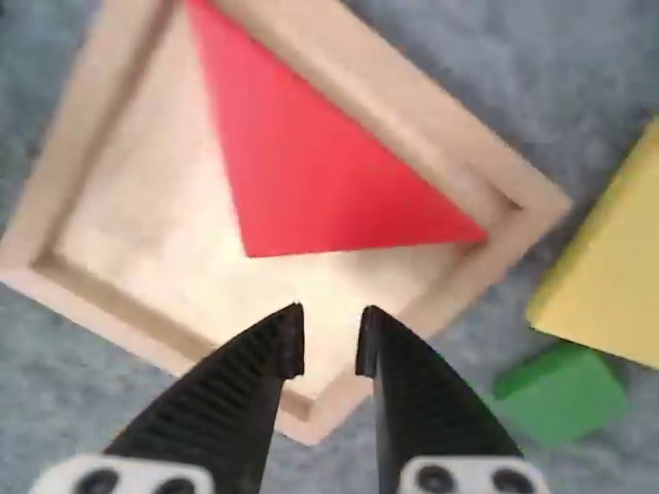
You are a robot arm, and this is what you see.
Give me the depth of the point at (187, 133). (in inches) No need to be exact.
5 in
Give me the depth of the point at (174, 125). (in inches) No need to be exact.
5 in
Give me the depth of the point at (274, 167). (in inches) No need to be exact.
5 in
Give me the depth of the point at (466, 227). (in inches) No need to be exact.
5 in
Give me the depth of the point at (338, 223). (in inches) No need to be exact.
5 in
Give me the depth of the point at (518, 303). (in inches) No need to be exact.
6 in
